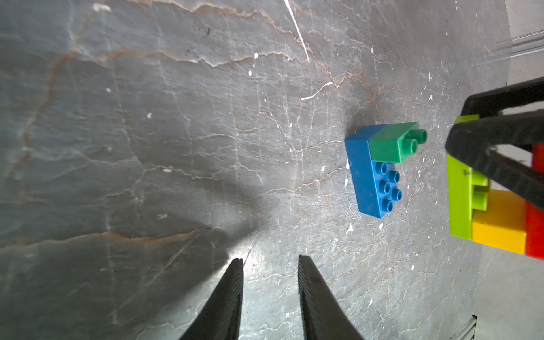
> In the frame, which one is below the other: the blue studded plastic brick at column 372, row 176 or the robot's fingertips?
The robot's fingertips
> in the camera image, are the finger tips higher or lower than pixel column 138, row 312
Higher
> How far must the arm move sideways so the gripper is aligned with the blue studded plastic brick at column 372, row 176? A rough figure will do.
Right: 75 millimeters
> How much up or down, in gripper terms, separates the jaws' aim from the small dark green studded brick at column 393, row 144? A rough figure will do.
Up: 44 millimeters
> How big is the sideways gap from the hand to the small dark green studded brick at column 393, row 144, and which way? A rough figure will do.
Right: 78 millimeters
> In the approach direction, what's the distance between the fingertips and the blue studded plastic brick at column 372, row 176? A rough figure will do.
60 millimeters
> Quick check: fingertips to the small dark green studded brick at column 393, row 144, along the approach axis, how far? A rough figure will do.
50 millimeters
